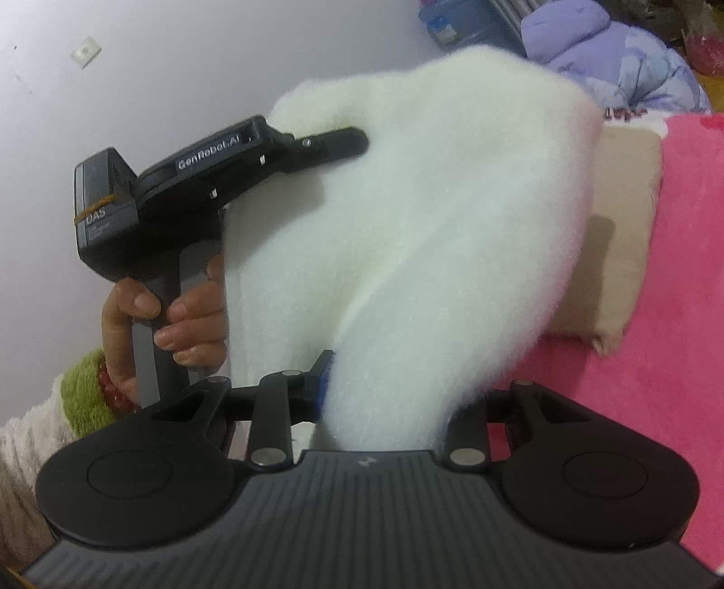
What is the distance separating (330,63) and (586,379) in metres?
1.154

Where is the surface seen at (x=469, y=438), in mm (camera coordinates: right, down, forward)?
(22, 32, 68)

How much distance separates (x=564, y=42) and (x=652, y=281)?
1.907 feet

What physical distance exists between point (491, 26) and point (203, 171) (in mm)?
1304

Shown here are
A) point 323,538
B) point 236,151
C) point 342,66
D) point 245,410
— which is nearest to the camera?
point 323,538

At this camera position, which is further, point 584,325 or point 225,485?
point 584,325

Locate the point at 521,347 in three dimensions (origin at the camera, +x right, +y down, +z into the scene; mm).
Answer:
(46, 15, 94)

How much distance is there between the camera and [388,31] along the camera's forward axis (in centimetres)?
98.9

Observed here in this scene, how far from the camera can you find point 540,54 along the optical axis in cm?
48.5

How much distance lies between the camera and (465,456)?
0.062m

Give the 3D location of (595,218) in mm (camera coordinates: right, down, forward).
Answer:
(157, -53, 192)

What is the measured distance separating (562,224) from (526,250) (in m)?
0.017

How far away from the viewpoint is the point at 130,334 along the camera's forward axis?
0.618ft

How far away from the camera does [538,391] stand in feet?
0.277

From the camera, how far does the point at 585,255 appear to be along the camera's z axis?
0.615 ft

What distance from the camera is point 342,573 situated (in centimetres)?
3.7

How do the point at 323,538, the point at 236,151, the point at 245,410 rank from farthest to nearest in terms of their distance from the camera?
the point at 236,151
the point at 245,410
the point at 323,538

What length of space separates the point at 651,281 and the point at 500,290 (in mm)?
183

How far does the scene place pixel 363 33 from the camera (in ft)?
3.115

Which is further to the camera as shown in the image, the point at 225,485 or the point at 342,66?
the point at 342,66

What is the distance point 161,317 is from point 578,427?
0.722 feet

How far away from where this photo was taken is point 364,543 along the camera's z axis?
0.042 m

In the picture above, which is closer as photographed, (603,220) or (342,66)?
(603,220)
